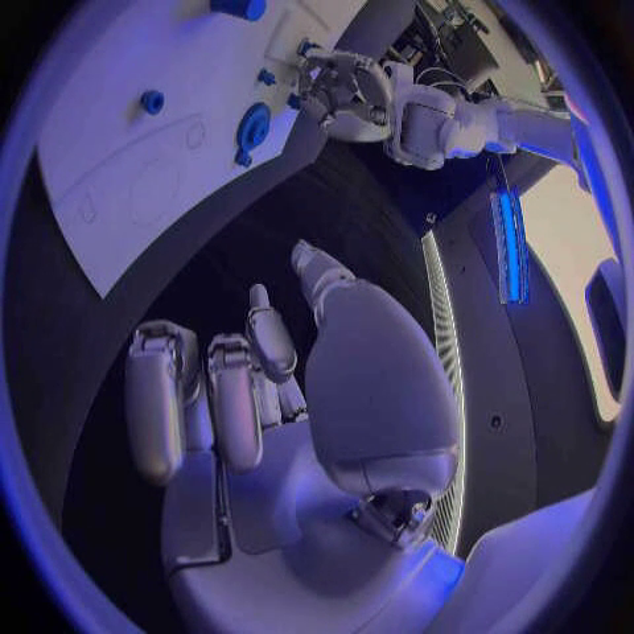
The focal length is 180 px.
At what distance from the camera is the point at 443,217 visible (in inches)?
89.19

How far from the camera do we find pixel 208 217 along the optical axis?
0.853 feet

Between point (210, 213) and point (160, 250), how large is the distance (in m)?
0.107

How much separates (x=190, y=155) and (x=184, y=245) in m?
0.138

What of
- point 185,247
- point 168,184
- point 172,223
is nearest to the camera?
point 168,184

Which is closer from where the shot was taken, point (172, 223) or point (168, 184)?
point (168, 184)

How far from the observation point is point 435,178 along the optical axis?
6.450ft

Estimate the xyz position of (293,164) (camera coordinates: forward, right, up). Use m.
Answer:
(0.477, -0.054, 0.381)

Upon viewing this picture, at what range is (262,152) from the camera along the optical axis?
26.8cm

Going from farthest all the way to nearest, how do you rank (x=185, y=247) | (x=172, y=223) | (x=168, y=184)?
1. (x=185, y=247)
2. (x=172, y=223)
3. (x=168, y=184)

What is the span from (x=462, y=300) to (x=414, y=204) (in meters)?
1.520

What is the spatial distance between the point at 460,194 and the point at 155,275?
3411 millimetres

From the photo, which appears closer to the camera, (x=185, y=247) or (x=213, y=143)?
(x=213, y=143)

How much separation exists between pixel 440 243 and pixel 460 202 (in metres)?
0.758

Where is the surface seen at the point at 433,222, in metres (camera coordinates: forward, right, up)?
(2.376, 2.018, 1.249)

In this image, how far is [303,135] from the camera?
1.233ft

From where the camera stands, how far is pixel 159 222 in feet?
0.496

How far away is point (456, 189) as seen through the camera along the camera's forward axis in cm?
192.0

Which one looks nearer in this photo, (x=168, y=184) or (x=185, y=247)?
(x=168, y=184)

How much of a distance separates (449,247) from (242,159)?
2.684m

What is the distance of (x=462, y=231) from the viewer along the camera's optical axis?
70.70 inches

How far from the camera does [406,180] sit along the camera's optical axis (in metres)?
2.126

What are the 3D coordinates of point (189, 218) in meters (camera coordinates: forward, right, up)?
(0.214, -0.181, 0.117)
